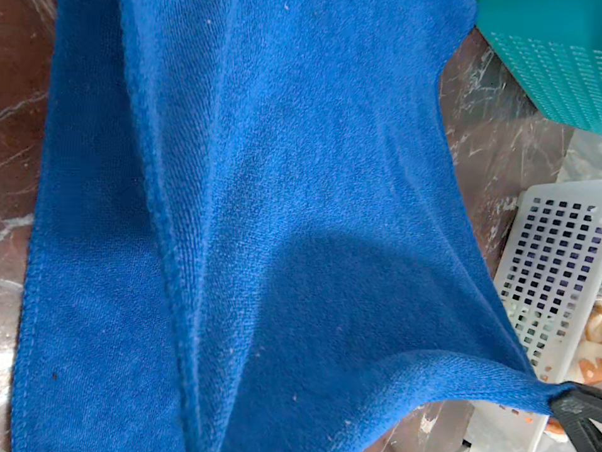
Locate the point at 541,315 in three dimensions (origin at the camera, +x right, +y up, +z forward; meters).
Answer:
(0.275, -0.103, 0.587)

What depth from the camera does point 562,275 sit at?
0.579 meters

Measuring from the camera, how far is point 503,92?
0.495 m

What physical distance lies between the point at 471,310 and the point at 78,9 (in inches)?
10.10

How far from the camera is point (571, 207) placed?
58.9cm

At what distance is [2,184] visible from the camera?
13.3 cm

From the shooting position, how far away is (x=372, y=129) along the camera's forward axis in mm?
280

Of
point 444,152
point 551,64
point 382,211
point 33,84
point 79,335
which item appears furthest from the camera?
point 551,64

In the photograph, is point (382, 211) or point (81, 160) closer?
point (81, 160)

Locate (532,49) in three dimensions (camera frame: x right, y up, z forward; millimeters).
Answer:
(169, 125, 386)

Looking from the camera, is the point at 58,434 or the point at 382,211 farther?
the point at 382,211

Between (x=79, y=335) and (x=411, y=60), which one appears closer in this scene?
(x=79, y=335)

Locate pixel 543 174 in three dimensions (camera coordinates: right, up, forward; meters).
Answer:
(0.326, 0.064, 0.700)

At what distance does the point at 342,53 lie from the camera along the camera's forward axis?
0.247 metres

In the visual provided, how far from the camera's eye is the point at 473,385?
0.767ft

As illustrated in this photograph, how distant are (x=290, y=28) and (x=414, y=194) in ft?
0.473

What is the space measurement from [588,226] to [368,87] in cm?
41.5

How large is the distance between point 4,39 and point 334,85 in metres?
0.165

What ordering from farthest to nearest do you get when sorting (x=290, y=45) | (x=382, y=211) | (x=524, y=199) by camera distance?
(x=524, y=199) > (x=382, y=211) > (x=290, y=45)

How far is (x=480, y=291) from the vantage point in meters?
0.306

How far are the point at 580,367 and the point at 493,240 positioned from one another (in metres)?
0.181

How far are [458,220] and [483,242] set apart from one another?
0.828ft

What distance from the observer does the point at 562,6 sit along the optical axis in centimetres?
33.7
